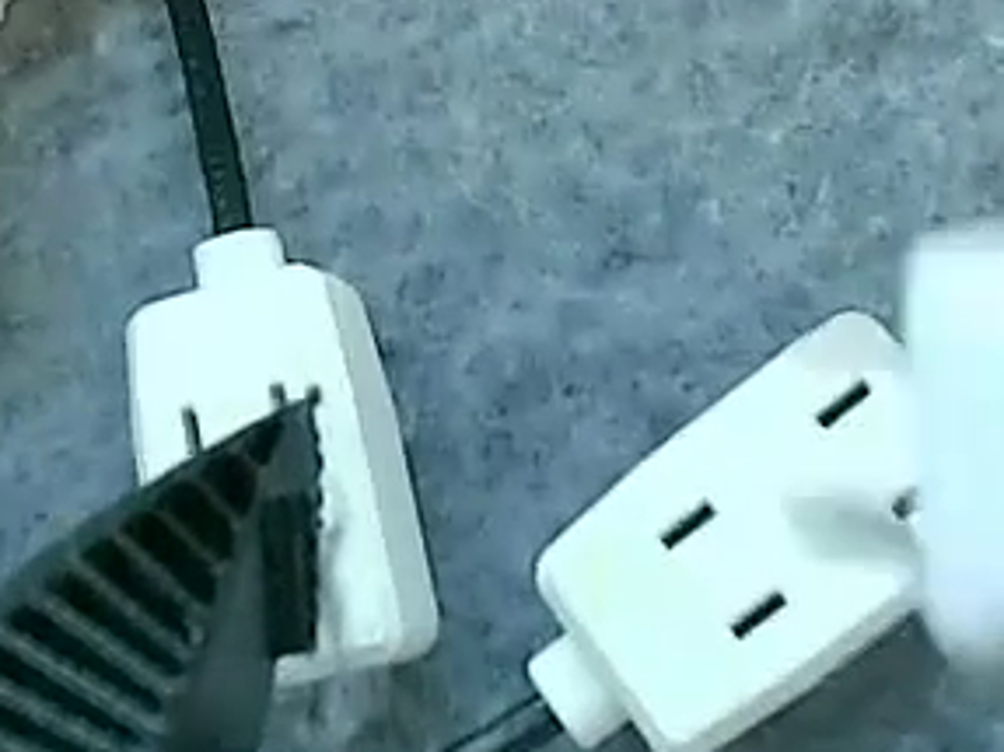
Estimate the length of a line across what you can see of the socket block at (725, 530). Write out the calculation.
Actual size ≈ 3.1 cm
Edge pixels: (661, 448), (833, 669)
Size in pixels = sqrt((833 - 661)^2 + (669 - 448)^2) = 280 px
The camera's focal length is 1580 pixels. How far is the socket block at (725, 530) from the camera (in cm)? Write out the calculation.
Depth = focal length * actual size / size in pixels = 1580 * 3.1 / 280 = 17.5 cm
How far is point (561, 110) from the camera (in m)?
0.23
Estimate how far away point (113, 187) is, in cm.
24.6
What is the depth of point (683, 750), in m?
0.18
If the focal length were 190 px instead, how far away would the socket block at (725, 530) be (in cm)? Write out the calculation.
Depth = focal length * actual size / size in pixels = 190 * 3.1 / 280 = 2.1 cm
